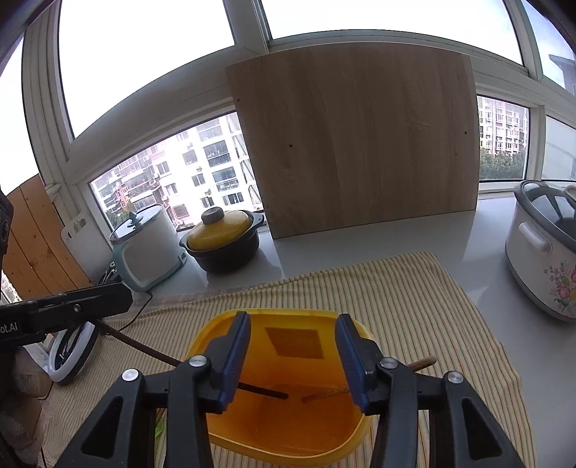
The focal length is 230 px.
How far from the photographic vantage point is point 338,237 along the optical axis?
0.506 meters

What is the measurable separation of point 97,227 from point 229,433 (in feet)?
2.637

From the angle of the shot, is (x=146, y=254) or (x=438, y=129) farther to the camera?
(x=146, y=254)

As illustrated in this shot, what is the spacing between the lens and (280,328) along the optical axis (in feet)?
0.631

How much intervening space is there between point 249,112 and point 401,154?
0.327 m

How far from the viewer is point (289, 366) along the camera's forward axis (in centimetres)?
22.4

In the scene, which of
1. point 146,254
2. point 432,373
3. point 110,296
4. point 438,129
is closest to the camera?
point 110,296

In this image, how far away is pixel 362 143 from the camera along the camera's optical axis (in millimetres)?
438

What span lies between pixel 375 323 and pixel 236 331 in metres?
0.263

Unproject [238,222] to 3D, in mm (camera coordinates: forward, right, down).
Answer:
(472, -100, -24)

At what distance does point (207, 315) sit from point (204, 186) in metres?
0.371

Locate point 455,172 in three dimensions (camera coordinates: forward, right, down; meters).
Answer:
(0.441, 0.396, -0.158)

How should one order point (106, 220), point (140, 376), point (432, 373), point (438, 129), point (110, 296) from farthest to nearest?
point (106, 220), point (438, 129), point (432, 373), point (110, 296), point (140, 376)

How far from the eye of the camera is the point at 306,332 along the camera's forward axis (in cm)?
18.8

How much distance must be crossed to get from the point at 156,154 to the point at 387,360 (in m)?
0.691

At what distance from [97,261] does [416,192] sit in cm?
97.6

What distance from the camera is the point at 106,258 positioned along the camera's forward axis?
64.4cm

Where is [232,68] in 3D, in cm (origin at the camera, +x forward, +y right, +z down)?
(37.6, -11.1, -33.7)

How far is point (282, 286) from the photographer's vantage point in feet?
1.323

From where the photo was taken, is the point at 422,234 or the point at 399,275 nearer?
the point at 399,275

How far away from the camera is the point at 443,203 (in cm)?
48.2

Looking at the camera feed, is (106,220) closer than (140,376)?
No

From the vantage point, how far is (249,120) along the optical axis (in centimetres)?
43.1
